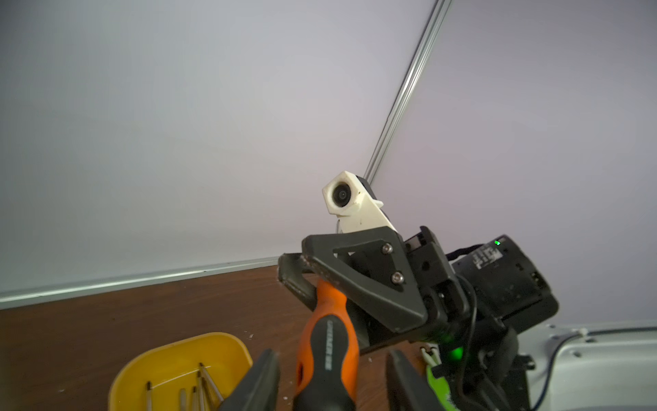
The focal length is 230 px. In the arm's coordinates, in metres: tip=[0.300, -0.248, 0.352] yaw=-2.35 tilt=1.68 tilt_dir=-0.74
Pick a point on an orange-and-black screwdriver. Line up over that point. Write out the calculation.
Orange-and-black screwdriver: at (327, 341)
Spot straight below the gripper: (328, 352)
Error right in the picture ≈ -0.004 m
Error up in the picture ≈ -0.007 m, after correcting for the viewing angle (in raw pixels, the point is above the landing spot)
Picture right, in the arm's axes = (cos(yaw), sin(yaw)) = (cos(-2.35), sin(-2.35)) = (-0.703, -0.711)
Picture up, in the arm's axes = (-sin(yaw), cos(yaw)) = (0.711, -0.703)
Move = error right × picture right + error up × picture up = -0.004 × (-0.703, -0.711) + (-0.007) × (0.711, -0.703) = (-0.002, 0.008) m
Goal = tip + move = (0.300, -0.248) + (-0.002, 0.008) = (0.298, -0.240) m
Length of the move = √((-0.002)² + 0.008²) = 0.008 m
Already lined up (within 0.02 m)? 0.008 < 0.02, so yes
